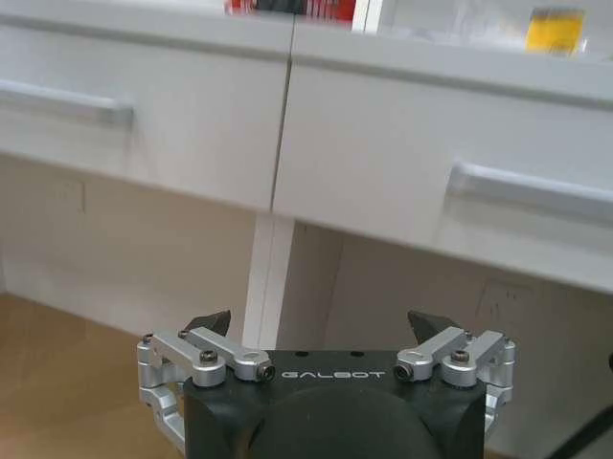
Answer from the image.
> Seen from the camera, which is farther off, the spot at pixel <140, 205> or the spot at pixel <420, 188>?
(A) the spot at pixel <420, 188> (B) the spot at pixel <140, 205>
B
